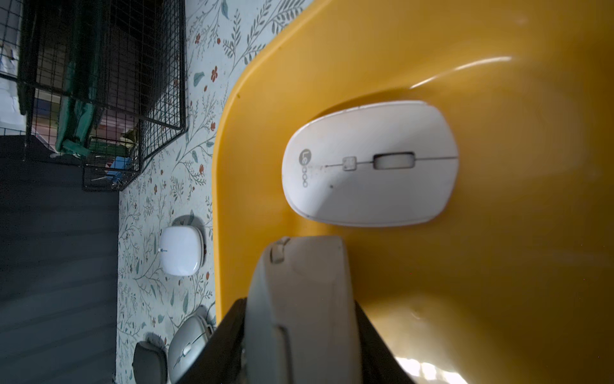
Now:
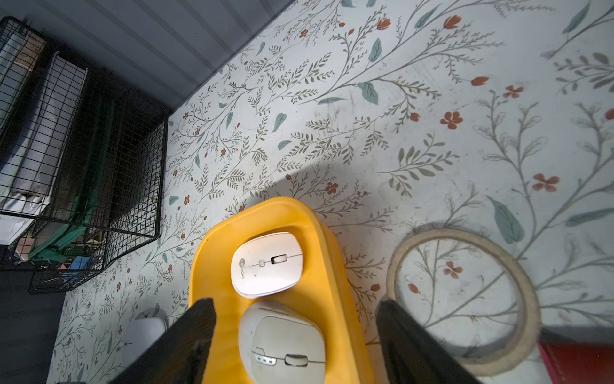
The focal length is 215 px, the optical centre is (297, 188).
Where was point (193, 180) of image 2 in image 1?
[220, 41]
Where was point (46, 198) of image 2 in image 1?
[15, 49]
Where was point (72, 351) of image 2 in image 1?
[130, 245]
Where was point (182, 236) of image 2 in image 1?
[212, 126]
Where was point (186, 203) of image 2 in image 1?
[214, 78]
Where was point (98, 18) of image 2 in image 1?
out of view
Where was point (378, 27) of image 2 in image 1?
out of view
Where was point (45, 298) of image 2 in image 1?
[100, 195]
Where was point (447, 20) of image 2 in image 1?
out of view
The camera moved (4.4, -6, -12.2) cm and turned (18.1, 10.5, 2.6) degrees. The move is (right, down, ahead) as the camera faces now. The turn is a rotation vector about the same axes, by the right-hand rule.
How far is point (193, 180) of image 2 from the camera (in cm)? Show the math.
Match in image 1: (220, 41)
Lens distortion: small, but non-square pixels can throw off triangulation
Depth ≈ 39.5 cm
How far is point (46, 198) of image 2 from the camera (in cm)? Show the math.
Match in image 1: (15, 49)
Lens distortion: small, but non-square pixels can throw off triangulation
Depth ≈ 29.3 cm
